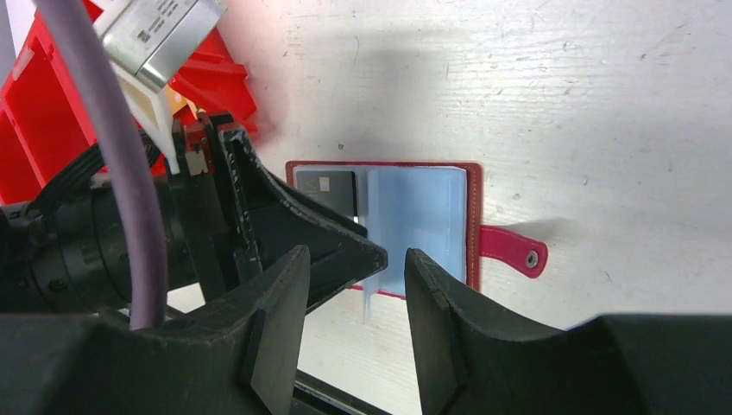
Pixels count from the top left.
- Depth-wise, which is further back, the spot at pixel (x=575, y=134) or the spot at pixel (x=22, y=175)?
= spot at pixel (x=22, y=175)
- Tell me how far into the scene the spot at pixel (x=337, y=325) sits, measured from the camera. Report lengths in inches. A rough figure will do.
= 13
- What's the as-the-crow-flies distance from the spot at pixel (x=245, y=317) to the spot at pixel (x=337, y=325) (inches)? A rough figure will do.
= 11
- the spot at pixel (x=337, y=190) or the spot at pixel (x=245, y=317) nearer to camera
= spot at pixel (x=245, y=317)
